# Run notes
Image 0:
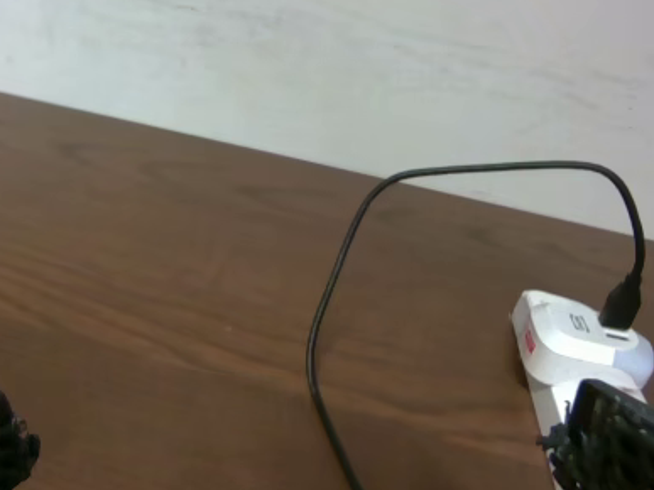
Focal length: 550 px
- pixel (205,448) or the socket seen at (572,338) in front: pixel (205,448)
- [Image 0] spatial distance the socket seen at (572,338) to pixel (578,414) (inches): 10.4
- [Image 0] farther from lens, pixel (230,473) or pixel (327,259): pixel (327,259)
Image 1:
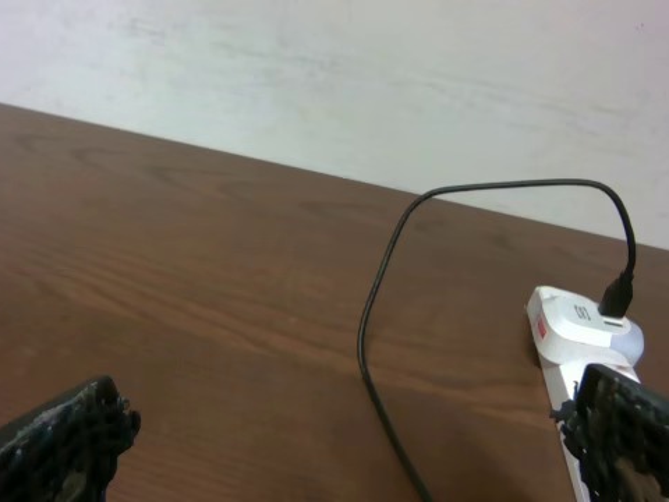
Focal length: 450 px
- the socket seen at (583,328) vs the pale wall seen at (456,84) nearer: socket
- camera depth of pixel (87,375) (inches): 11.4
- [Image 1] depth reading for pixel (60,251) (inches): 15.5
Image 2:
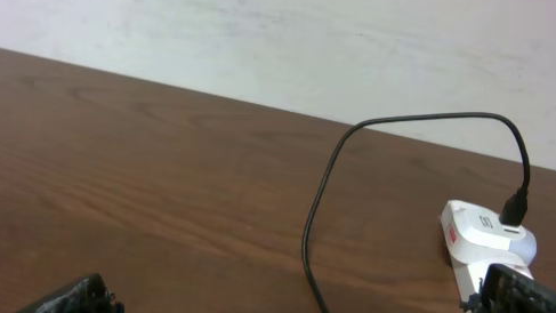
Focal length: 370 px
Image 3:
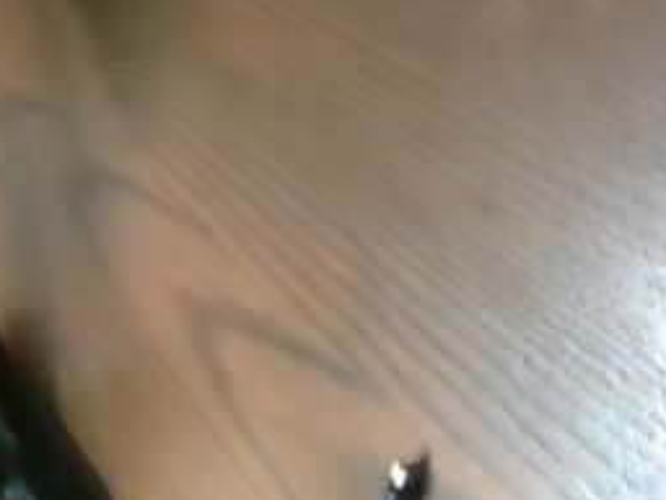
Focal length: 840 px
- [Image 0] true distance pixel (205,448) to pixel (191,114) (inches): 16.6
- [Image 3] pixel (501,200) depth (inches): 8.3
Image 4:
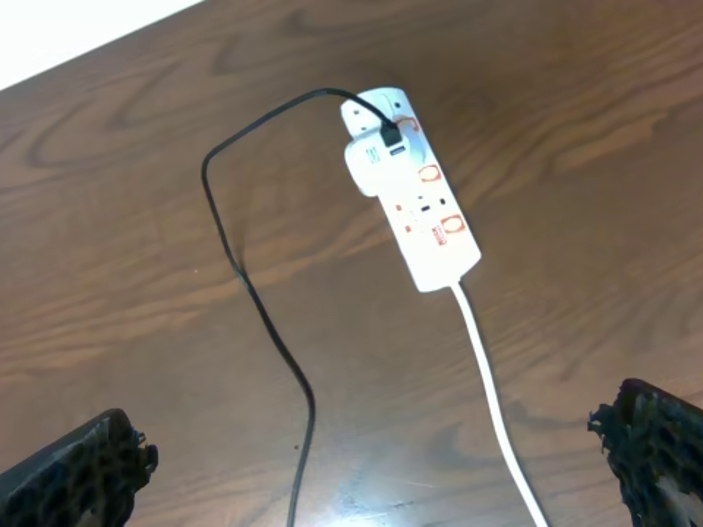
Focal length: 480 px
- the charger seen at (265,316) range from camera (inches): 18.4
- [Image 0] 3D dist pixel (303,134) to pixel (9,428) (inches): 21.1
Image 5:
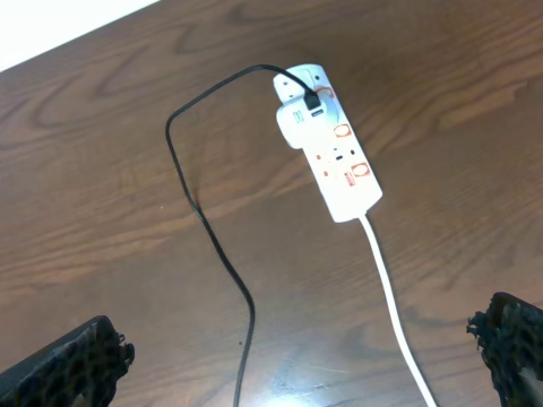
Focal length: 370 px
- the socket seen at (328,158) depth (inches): 17.3
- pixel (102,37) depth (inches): 22.0
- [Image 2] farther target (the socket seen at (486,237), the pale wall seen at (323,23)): pale wall
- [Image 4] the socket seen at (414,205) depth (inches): 17.3
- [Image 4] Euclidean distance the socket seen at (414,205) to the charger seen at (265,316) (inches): 7.1
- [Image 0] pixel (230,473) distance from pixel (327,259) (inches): 8.2
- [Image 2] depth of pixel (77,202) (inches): 14.1
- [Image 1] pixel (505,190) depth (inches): 22.6
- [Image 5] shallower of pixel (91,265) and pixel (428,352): pixel (428,352)
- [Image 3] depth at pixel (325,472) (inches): 11.6
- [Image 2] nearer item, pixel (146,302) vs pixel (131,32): pixel (146,302)
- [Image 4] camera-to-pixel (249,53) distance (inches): 20.8
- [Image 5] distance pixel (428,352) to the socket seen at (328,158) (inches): 9.8
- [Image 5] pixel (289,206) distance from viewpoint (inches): 18.2
